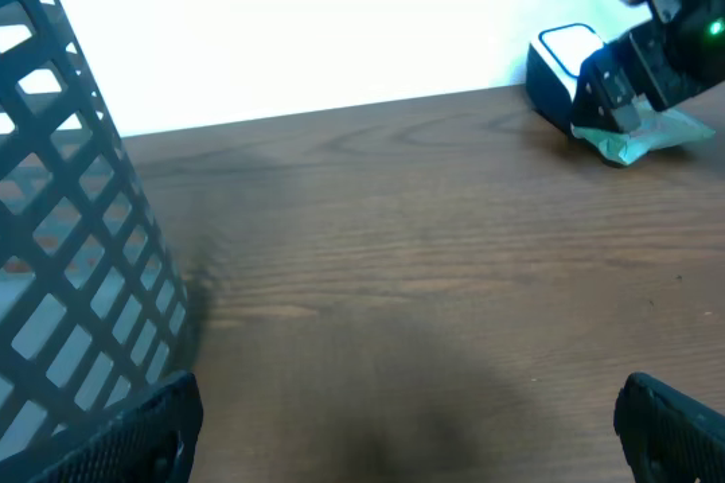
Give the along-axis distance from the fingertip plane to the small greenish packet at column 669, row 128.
To be level with the small greenish packet at column 669, row 128, the gripper must still advance 36.6 cm.

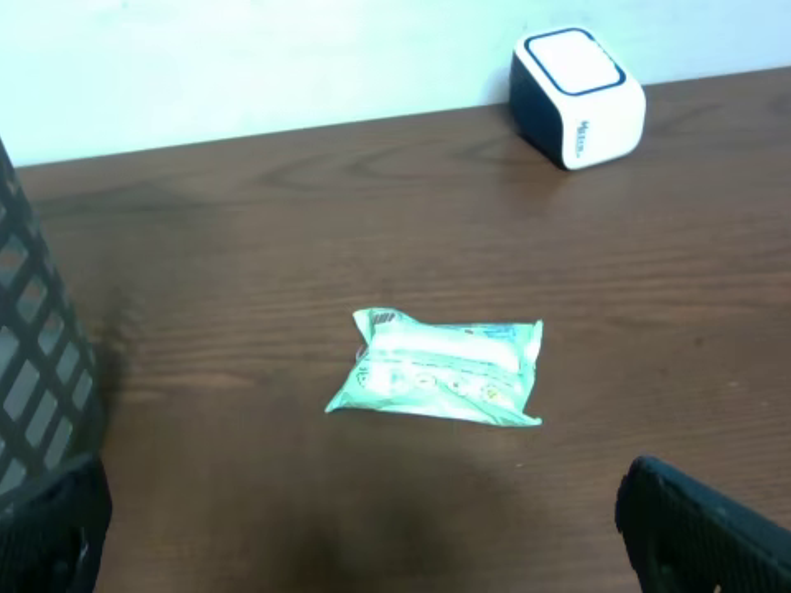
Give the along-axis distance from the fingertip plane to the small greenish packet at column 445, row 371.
To be level with the small greenish packet at column 445, row 371, the gripper must still advance 19.6 cm.

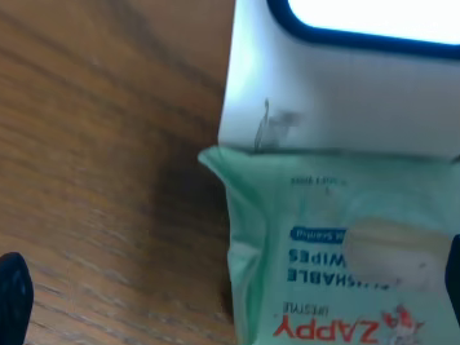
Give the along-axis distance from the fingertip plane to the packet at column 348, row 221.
To be level with the packet at column 348, row 221, the gripper must still advance 5.0 cm.

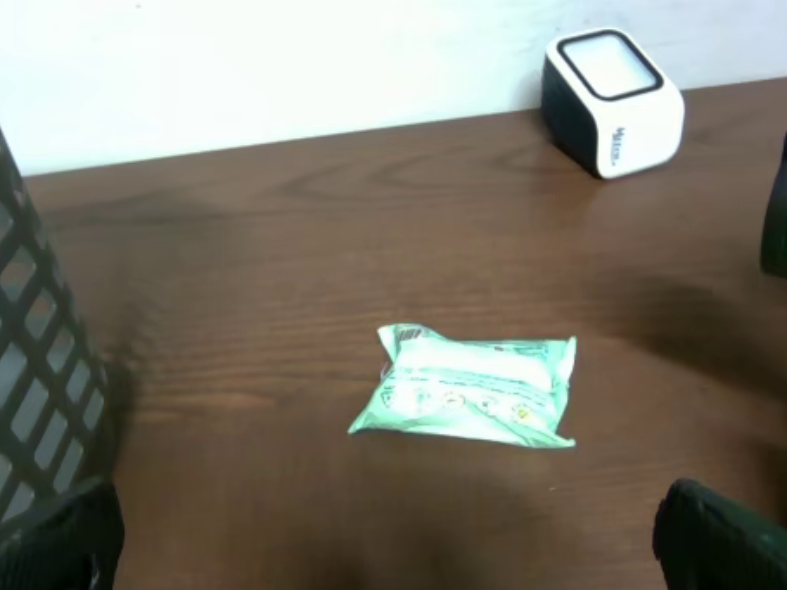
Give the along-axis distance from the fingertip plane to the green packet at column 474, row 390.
To be level with the green packet at column 474, row 390, the gripper must still advance 19.6 cm.

